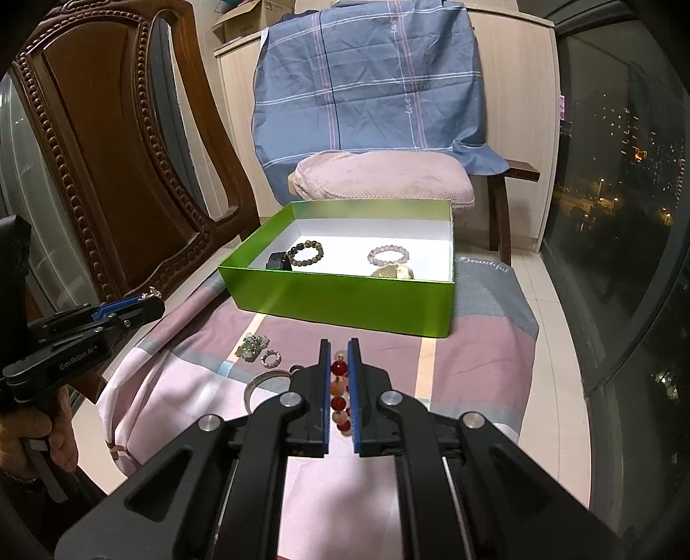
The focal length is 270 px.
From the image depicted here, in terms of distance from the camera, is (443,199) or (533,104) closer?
(443,199)

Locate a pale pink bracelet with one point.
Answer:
(388, 254)

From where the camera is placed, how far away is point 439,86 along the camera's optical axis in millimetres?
736

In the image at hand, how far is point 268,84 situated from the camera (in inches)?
34.39

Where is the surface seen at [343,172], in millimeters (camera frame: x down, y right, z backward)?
(-224, 5, -522)

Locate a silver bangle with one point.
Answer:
(263, 385)

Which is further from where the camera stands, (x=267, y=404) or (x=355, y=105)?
(x=355, y=105)

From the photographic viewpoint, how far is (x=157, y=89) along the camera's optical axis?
762 millimetres

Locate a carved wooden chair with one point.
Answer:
(120, 150)

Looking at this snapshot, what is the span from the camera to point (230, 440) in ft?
0.212

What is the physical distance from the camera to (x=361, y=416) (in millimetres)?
75

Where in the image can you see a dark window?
[625,194]

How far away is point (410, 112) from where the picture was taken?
2.737 feet

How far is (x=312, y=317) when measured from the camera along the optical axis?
299 millimetres

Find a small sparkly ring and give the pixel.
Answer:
(271,359)

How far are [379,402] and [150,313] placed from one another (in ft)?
0.588

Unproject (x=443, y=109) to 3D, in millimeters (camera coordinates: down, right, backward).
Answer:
(-634, 382, -778)

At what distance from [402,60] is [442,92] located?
194mm

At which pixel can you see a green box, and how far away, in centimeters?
(345, 297), 26.0 centimeters

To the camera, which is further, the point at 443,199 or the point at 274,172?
the point at 274,172

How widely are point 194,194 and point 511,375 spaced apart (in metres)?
1.408

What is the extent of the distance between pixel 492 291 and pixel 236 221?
0.387m

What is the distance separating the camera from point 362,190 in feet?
1.434
